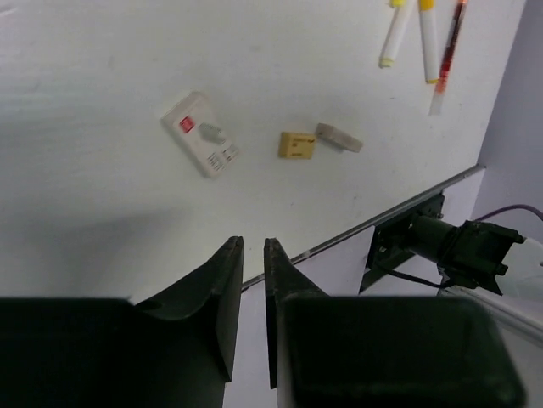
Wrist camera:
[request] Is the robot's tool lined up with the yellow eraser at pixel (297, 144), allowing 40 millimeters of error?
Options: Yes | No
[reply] No
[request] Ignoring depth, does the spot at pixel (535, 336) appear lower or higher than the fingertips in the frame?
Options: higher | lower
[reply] lower
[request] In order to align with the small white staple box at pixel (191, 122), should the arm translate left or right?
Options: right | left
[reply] left
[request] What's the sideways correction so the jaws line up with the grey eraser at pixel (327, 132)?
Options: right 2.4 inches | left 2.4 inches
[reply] right 2.4 inches
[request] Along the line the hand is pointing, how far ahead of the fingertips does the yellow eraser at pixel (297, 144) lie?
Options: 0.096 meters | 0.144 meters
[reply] 0.144 meters
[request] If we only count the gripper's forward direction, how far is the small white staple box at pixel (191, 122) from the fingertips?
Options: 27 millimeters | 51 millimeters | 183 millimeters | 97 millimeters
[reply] 97 millimeters
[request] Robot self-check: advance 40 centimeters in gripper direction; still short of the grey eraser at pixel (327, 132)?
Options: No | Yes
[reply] No
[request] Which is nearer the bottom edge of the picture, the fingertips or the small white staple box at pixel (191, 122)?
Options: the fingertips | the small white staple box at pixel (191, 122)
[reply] the fingertips
